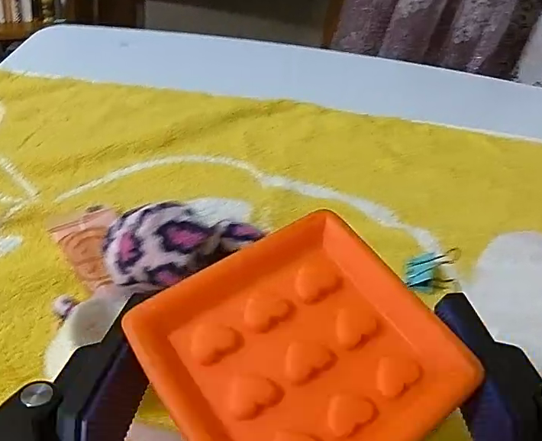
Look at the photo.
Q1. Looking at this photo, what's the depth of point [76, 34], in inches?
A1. 19.6in

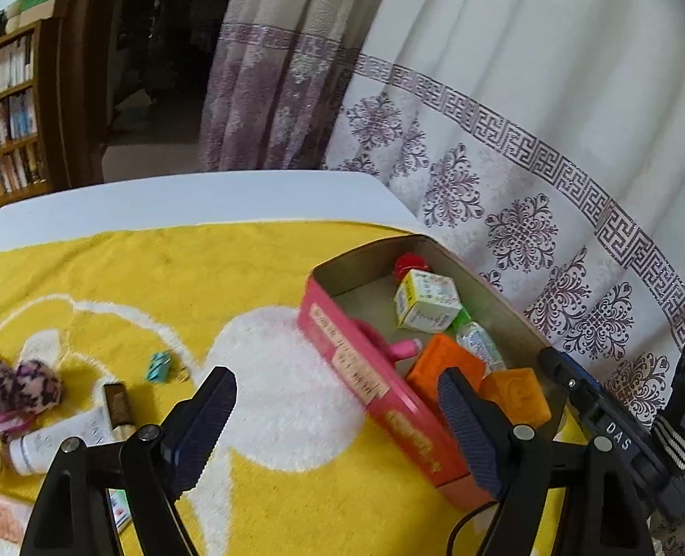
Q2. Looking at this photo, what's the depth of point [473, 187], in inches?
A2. 15.6in

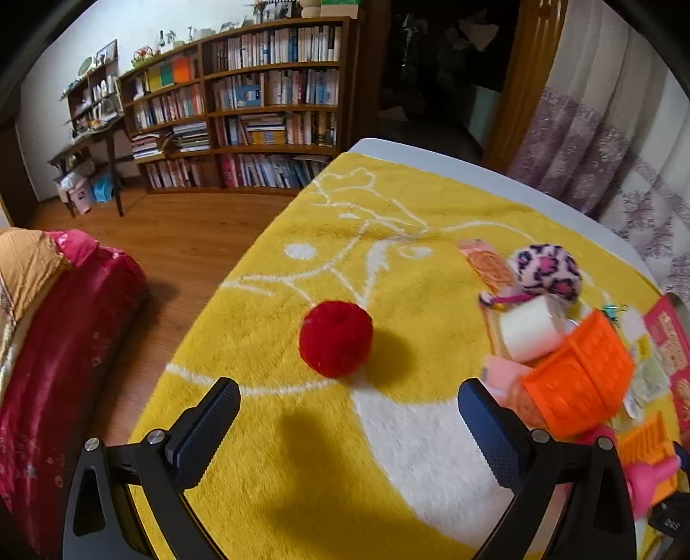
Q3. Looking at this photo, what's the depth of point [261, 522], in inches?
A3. 3.5in

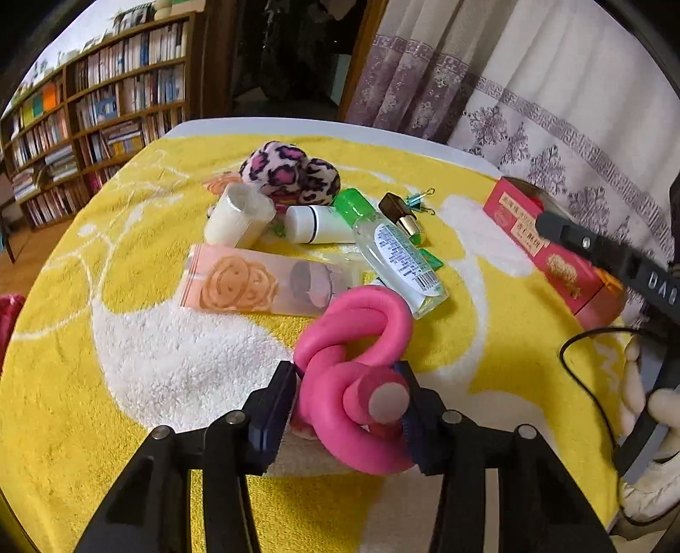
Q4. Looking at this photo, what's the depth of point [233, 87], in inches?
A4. 79.1in

